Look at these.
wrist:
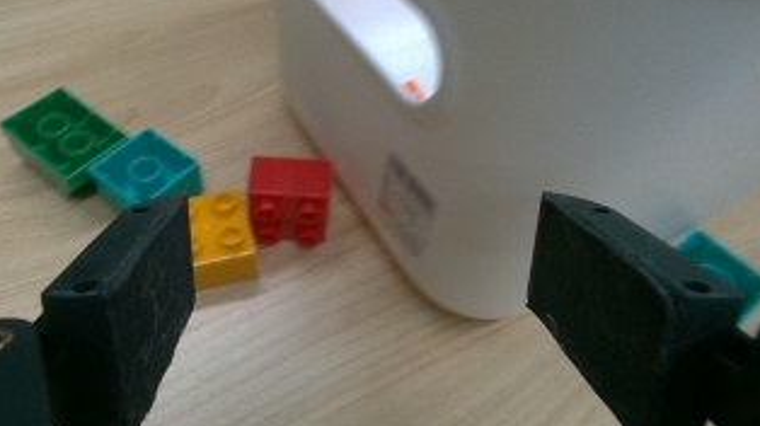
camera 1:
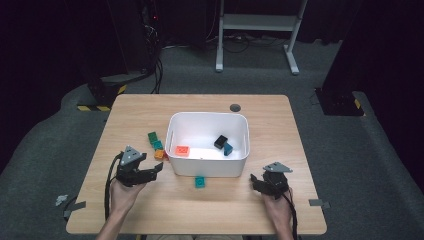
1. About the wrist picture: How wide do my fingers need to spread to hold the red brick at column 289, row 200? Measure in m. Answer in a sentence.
That'd be about 0.030 m.
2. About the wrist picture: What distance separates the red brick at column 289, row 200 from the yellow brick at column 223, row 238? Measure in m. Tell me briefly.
Somewhere around 0.028 m.
